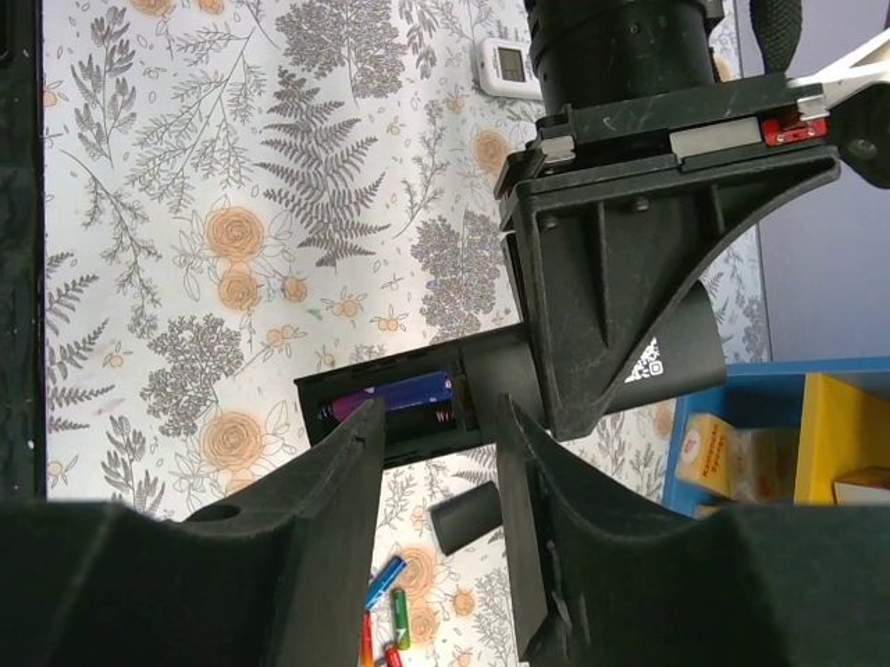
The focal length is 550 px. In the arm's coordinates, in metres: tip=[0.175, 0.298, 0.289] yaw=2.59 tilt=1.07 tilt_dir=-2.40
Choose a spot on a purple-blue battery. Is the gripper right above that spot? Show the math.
Purple-blue battery: pixel (403, 393)
Where the gripper would land: (276, 411)
Error right in the image ~ 0.005 m
Error up in the image ~ 0.005 m
Image right, in the arm's axes = (cos(yaw), sin(yaw)) = (cos(2.59), sin(2.59)) = (-0.852, 0.524)
Image up, in the arm's axes = (-sin(yaw), cos(yaw)) = (-0.524, -0.852)
Move = error right * image right + error up * image up = 0.005 * (-0.852, 0.524) + 0.005 * (-0.524, -0.852) = (-0.007, -0.002) m
Goal = tip + move = (0.175, 0.298) + (-0.007, -0.002) = (0.168, 0.296) m
Length of the move = sqrt((-0.007)**2 + (-0.002)**2) = 0.007 m
Lined up (within 0.02 m)? 0.007 < 0.02, so yes
